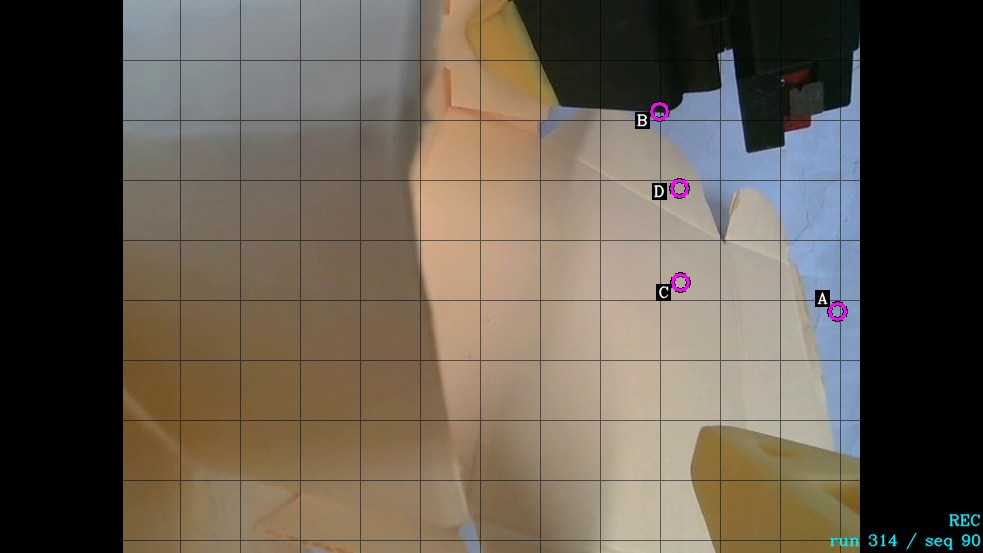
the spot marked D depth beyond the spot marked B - 0.095 m
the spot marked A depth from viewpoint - 0.244 m
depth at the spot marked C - 0.211 m
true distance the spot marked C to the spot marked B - 0.092 m
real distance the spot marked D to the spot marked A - 0.101 m
